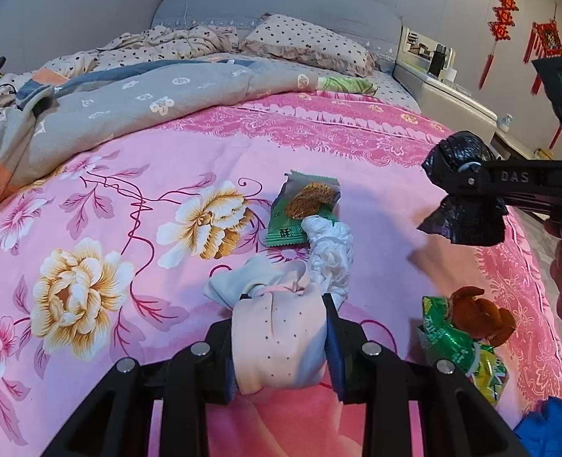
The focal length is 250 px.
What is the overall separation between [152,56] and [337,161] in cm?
107.4

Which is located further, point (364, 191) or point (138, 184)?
point (364, 191)

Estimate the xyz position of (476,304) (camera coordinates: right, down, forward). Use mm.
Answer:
(165, 63, 158)

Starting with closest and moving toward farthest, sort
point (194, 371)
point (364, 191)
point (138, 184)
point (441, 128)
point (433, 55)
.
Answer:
1. point (194, 371)
2. point (138, 184)
3. point (364, 191)
4. point (441, 128)
5. point (433, 55)

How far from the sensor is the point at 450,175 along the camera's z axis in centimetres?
18.4

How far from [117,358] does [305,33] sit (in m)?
1.67

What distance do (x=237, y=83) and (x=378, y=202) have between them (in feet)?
1.26

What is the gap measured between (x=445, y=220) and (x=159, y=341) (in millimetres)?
231

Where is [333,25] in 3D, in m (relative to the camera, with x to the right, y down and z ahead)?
(0.348, -1.416, 1.299)

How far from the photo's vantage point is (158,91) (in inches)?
16.63

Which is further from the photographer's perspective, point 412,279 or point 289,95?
point 289,95

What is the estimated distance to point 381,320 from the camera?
17.5 cm

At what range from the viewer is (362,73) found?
112.5 centimetres

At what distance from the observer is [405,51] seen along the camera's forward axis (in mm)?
1350

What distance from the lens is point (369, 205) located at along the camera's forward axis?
27.0cm

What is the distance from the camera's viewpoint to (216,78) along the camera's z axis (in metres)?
0.47

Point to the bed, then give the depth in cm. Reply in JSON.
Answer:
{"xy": [163, 200], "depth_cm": 23.8}

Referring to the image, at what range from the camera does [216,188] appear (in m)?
0.26
